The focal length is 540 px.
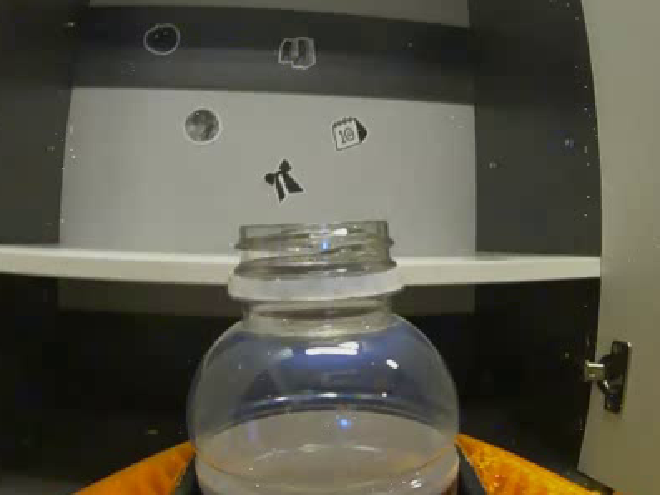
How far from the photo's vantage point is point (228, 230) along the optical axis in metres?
0.589

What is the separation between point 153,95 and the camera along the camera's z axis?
558 mm

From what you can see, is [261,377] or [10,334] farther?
[10,334]

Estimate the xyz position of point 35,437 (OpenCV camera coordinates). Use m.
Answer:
(-0.271, 0.205, 0.415)

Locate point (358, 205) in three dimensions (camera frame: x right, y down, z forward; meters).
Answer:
(0.032, -0.055, 0.613)

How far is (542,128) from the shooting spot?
468 mm

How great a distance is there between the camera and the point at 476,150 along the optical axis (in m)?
0.627

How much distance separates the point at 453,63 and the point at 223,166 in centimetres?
31.3

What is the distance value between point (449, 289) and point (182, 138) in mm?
358

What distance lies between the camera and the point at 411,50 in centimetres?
60.5

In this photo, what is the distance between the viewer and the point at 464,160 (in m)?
0.631

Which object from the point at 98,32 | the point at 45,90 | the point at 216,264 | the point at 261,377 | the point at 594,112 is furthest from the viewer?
the point at 98,32

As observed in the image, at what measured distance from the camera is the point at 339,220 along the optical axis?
614 mm

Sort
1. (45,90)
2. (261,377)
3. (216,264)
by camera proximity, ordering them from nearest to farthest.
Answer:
(261,377) < (216,264) < (45,90)

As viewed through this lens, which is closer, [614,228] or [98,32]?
[614,228]

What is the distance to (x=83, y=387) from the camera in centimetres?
54.9

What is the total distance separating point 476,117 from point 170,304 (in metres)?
0.436

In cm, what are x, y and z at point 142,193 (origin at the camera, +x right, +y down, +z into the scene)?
(-20.8, -6.5, 56.7)

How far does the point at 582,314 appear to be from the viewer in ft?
1.302

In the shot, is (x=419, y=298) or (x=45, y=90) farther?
(x=419, y=298)

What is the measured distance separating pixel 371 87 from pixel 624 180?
13.56 inches

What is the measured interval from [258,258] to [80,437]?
1.461 ft

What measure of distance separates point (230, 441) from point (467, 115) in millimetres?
600
